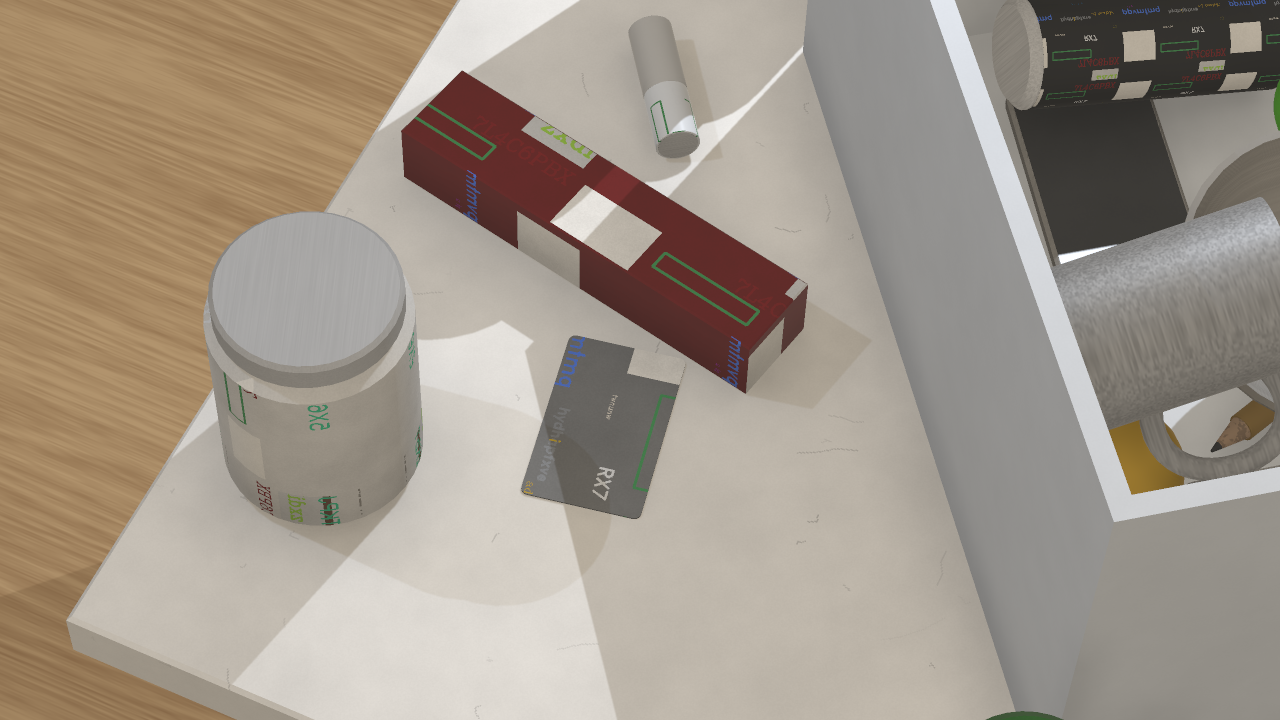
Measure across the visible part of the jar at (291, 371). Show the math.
Physical span ≈ 8.5 cm
Opposite edges: (213, 384), (417, 352)
Span in pixels = sqrt((417 - 213)^2 + (384 - 352)^2) = 206 px
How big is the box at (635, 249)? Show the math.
Physical span ≈ 20.0 cm
Opposite edges: (420, 112), (787, 345)
Span in pixels = sqrt((787 - 420)^2 + (345 - 112)^2) = 435 px
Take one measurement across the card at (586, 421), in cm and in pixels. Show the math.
Physical span ≈ 5.4 cm
Opposite edges: (546, 409), (661, 443)
Span in pixels = sqrt((661 - 546)^2 + (443 - 409)^2) = 120 px
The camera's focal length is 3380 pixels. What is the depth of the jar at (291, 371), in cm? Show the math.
Depth = focal length * physical span / span in pixels = 3380 * 8.5 / 206 = 139.5 cm
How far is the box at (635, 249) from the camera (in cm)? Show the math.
Depth = focal length * physical span / span in pixels = 3380 * 20.0 / 435 = 155.4 cm
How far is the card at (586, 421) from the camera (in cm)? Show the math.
Depth = focal length * physical span / span in pixels = 3380 * 5.4 / 120 = 152.1 cm
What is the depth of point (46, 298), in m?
2.258
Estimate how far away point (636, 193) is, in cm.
152.0
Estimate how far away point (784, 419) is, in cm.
149.8
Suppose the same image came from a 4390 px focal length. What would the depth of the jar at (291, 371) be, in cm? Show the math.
Depth = focal length * physical span / span in pixels = 4390 * 8.5 / 206 = 181.1 cm
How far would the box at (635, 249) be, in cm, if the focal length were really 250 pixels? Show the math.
Depth = focal length * physical span / span in pixels = 250 * 20.0 / 435 = 11.5 cm
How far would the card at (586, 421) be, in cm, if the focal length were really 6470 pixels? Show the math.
Depth = focal length * physical span / span in pixels = 6470 * 5.4 / 120 = 291.1 cm
